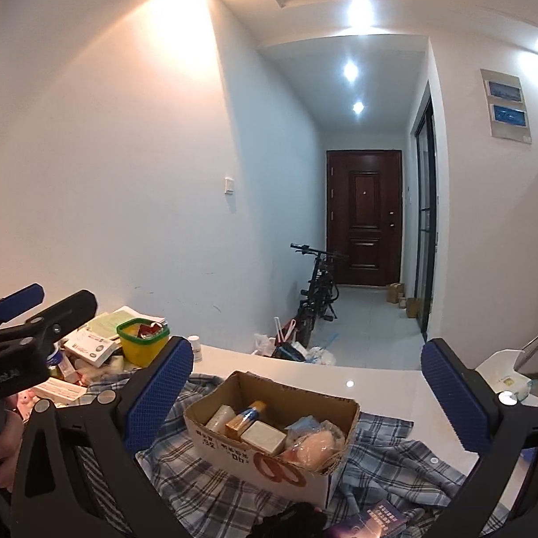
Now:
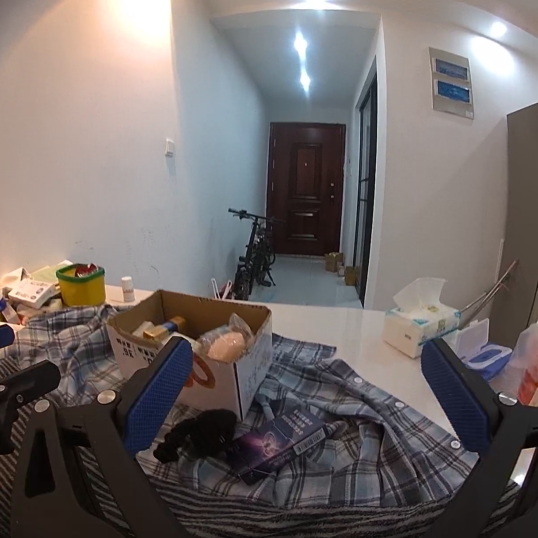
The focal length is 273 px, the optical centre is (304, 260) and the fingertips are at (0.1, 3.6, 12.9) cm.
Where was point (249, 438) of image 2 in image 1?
[337, 531]
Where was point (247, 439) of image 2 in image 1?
[335, 531]
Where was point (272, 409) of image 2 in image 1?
[355, 499]
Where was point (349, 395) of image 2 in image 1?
[428, 482]
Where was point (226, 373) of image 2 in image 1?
[320, 481]
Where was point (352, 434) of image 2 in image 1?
[427, 520]
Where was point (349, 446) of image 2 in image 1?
[424, 532]
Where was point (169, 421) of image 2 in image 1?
[253, 508]
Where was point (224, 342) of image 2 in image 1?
[316, 446]
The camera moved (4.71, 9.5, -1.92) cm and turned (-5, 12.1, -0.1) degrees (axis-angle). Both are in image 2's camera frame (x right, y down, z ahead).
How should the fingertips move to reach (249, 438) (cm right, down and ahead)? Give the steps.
In image 1: (337, 531)
Lens distortion: too large to triangulate
Depth by eye ≈ 22.1 cm
Right of the camera ≈ -5.4 cm
Down from the camera ≈ 17.5 cm
From the fingertips = (right, down, depth) - fingertips = (-5.4, 17.5, 22.1) - (0.1, 3.6, 12.9) = (-5.5, 13.9, 9.2) cm
Would closing now pinch that exact spot? no
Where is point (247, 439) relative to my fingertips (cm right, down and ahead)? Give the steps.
In image 1: (335, 531)
Lens distortion: too large to triangulate
Depth by eye ≈ 22.1 cm
Right of the camera ≈ -5.6 cm
Down from the camera ≈ 17.5 cm
From the fingertips = (right, down, depth) - fingertips = (-5.6, 17.5, 22.1) - (0.1, 3.6, 12.9) = (-5.7, 13.9, 9.2) cm
Would closing now pinch that exact spot? no
